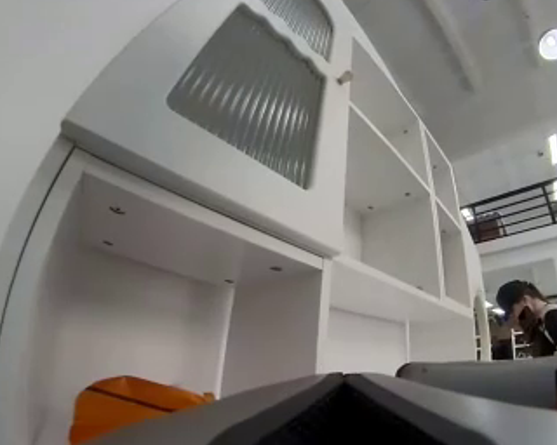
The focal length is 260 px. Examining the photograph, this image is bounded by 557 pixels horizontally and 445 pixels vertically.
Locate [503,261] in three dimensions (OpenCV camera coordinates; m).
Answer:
(2.981, 0.473, 2.689)

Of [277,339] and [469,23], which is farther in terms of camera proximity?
[469,23]

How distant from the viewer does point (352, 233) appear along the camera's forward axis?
0.724 meters

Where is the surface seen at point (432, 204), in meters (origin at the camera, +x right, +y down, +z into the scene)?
(0.399, -0.055, 0.612)

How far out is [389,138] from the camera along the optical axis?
31.95 inches

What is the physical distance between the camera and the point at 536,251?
2396 mm

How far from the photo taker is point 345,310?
635mm

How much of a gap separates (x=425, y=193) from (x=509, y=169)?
14.500ft

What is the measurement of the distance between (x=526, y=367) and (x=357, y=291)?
374 millimetres

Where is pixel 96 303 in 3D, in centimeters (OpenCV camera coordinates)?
(-25.7, 10.6, 33.0)

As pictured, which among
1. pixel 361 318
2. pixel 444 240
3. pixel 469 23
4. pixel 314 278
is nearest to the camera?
pixel 314 278

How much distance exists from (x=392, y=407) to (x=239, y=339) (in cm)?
35.4

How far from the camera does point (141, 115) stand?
7.66 inches

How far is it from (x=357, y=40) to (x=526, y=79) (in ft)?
12.927

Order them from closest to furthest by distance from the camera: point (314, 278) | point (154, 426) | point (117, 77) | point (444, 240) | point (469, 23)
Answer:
point (154, 426)
point (117, 77)
point (314, 278)
point (444, 240)
point (469, 23)

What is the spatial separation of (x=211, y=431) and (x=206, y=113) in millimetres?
245

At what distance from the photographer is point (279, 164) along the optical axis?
283 millimetres

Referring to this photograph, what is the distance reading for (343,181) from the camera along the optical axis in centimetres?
34.2

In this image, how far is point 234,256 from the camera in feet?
0.955

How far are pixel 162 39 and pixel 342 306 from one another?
22.86 inches

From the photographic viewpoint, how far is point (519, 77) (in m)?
2.467

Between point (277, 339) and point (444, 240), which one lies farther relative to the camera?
point (444, 240)

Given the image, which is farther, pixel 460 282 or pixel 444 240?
pixel 444 240
